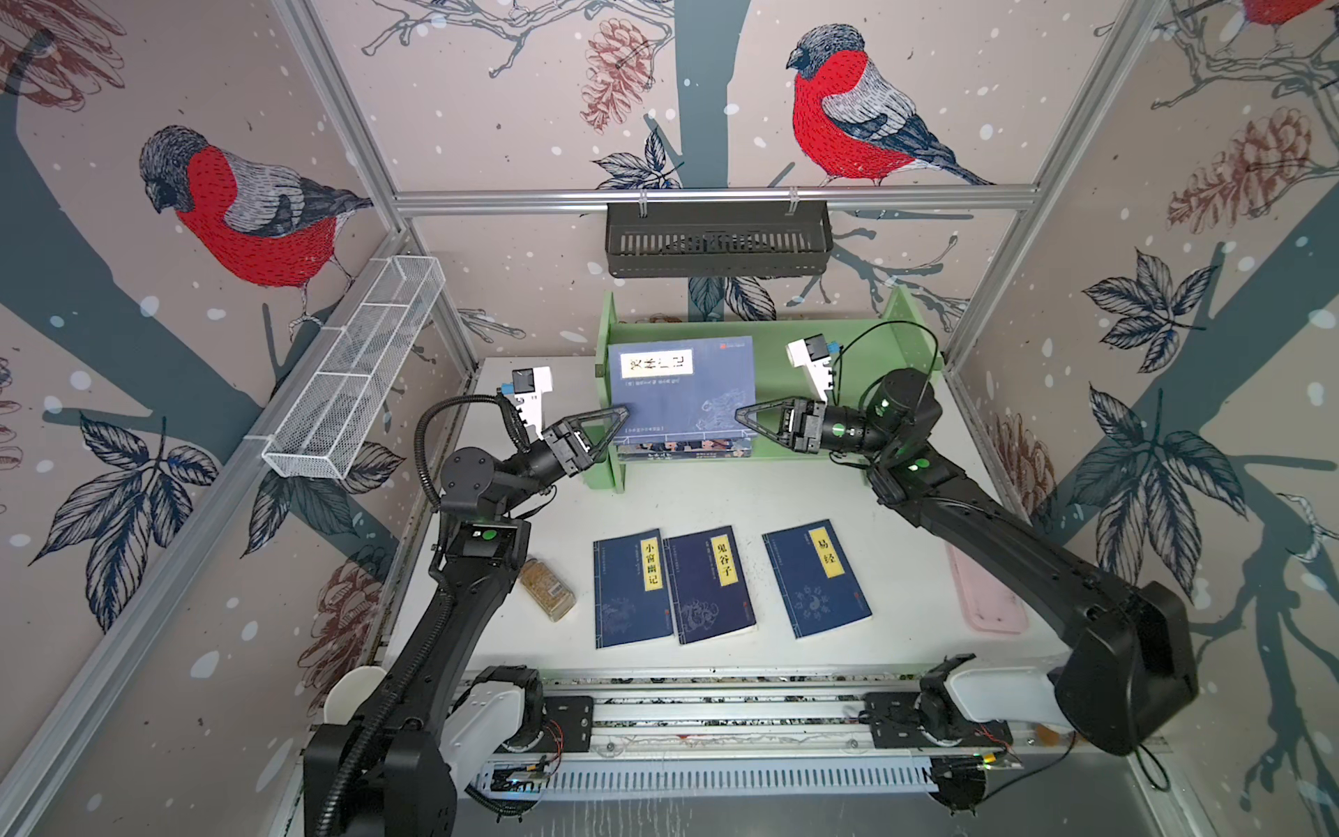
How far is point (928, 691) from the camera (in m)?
0.670
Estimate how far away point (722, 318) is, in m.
1.191
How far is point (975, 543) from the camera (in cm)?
51.7
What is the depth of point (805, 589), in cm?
86.4
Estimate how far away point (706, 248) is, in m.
1.064
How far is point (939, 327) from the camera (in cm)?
120.6
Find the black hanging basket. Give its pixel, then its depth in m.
(638, 243), 0.948 m
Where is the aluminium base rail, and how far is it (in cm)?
(731, 730), 74.4 cm
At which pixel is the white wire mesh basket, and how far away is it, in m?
(353, 374), 0.782 m
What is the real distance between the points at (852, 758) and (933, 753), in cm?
11.7
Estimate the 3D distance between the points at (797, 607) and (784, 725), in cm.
17.1
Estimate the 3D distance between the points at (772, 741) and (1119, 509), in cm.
63.3
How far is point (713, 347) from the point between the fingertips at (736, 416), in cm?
9.3
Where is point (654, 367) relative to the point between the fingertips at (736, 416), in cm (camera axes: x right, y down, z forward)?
-10.5, -6.3, 0.2
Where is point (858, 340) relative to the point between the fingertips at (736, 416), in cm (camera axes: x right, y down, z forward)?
14.7, -9.4, -2.7
